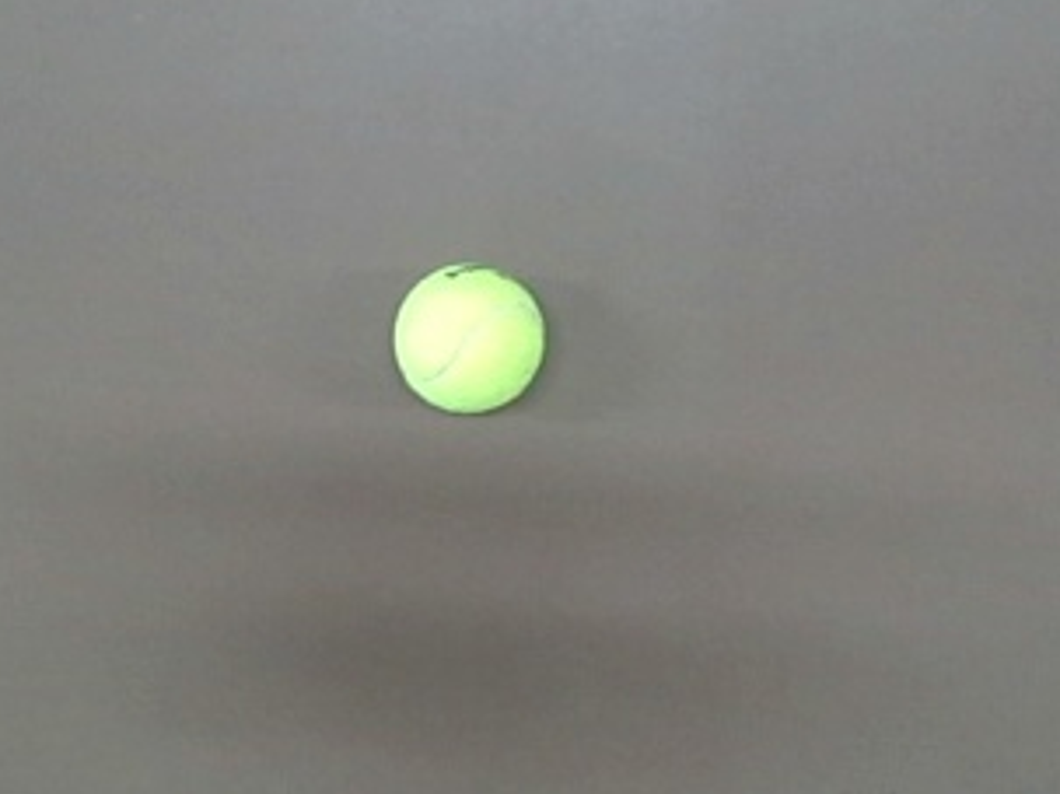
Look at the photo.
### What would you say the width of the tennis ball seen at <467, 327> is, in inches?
About 2.6 in

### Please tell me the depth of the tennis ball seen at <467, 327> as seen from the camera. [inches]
About 23.3 in

